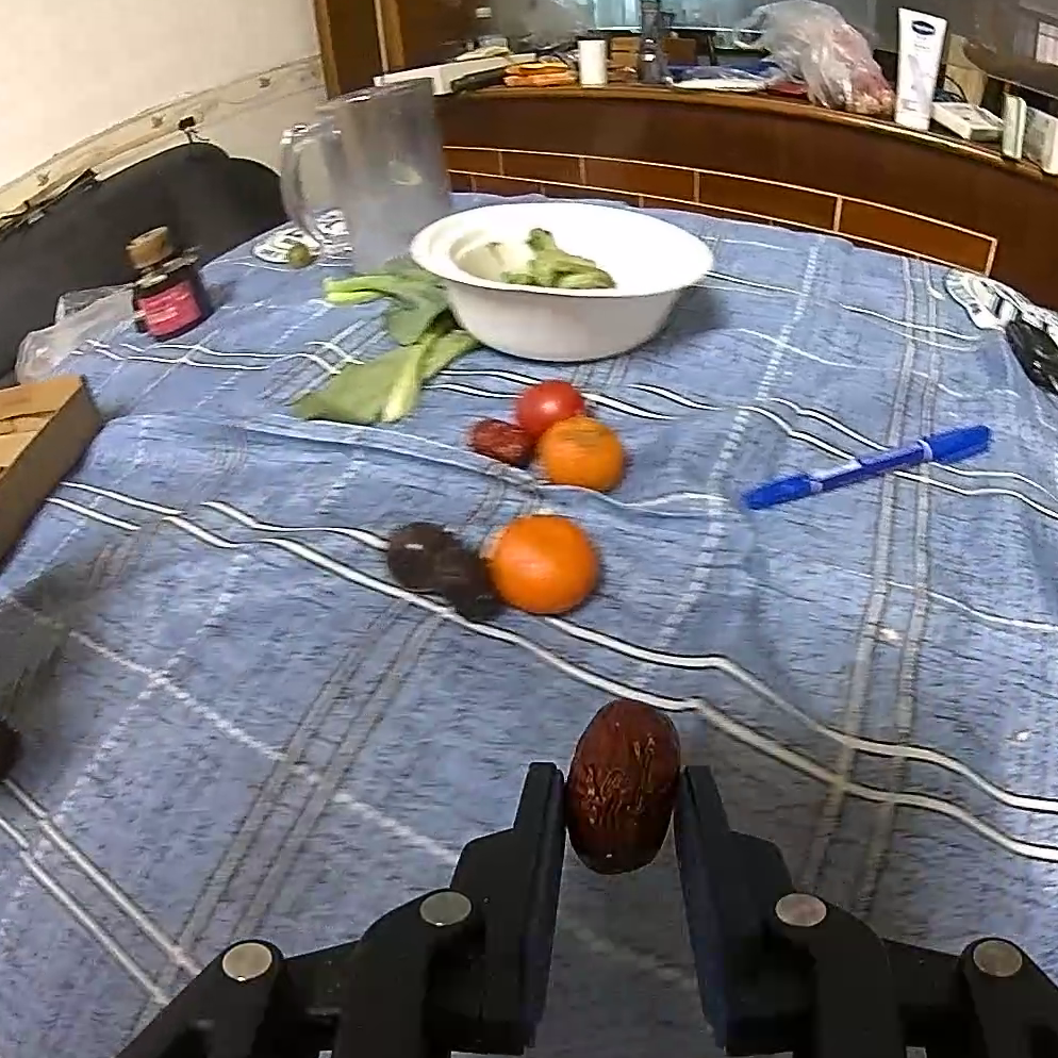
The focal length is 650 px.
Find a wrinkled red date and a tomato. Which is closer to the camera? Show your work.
Wrinkled red date: pixel (623, 798), depth ≈ 10.9 cm
Tomato: pixel (548, 404), depth ≈ 25.3 cm
Depths: 10.9 < 25.3
Closer to the camera: wrinkled red date
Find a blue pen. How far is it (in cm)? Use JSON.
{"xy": [868, 466], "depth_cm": 24.9}
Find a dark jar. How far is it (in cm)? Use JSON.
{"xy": [167, 291], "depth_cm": 36.8}
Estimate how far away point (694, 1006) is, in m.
0.134
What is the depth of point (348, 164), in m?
0.326
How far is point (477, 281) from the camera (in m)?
0.253
